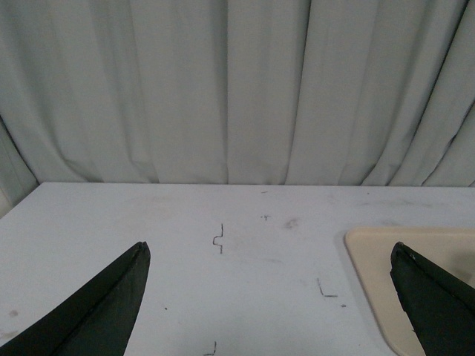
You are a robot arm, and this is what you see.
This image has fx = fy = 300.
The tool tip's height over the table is 25.5 cm.
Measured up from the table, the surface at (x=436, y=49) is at 26.8 cm.
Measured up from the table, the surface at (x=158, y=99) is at 18.8 cm.
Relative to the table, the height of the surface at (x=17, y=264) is 0.0 cm.
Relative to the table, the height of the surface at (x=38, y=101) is 18.1 cm.
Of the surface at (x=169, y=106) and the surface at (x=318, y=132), the surface at (x=318, y=132) is lower.
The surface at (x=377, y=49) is 26.7 cm above the table.
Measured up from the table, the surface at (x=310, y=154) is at 8.3 cm.
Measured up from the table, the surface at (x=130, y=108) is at 16.8 cm.
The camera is 32.6 cm above the table.
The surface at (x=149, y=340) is 0.0 cm above the table.
